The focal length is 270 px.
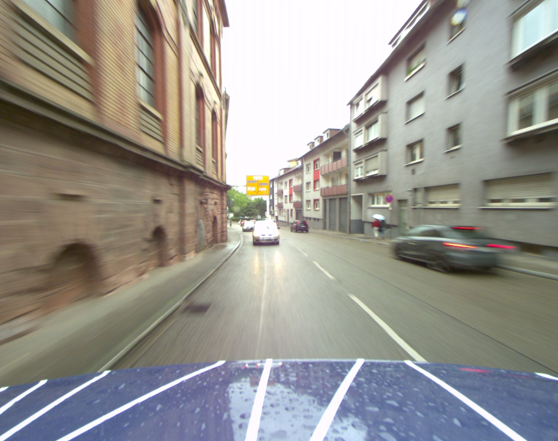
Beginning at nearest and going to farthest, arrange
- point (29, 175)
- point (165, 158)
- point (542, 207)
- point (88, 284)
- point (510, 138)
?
point (29, 175) < point (88, 284) < point (165, 158) < point (542, 207) < point (510, 138)

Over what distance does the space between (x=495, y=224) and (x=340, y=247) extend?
6720 mm

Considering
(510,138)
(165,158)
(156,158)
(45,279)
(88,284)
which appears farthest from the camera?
(510,138)

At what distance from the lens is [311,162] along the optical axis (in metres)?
40.0

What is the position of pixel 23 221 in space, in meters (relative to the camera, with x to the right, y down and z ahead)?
(-3.28, 0.01, 3.34)

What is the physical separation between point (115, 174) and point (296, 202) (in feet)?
138

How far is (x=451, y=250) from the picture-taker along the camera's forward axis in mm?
7395

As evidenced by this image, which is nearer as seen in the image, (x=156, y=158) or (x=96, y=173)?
(x=96, y=173)

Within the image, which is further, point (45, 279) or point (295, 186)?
point (295, 186)

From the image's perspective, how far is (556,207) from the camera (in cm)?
896

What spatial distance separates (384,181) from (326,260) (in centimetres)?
1262

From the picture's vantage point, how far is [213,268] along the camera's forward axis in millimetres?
8943

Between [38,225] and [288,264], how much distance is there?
7.54m

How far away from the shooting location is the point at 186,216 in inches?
369

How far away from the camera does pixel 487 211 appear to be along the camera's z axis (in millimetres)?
11672

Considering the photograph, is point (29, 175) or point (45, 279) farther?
point (45, 279)

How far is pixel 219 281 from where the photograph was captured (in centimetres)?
746

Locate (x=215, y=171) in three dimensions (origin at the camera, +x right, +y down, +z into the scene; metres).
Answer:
(-3.74, -2.81, 15.56)

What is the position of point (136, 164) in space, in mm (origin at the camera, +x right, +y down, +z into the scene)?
(-3231, -1273, 6022)

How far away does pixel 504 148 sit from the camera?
1088cm

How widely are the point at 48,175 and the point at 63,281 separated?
5.98 ft

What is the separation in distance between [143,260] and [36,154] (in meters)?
3.54

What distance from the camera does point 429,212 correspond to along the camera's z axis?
51.2 ft
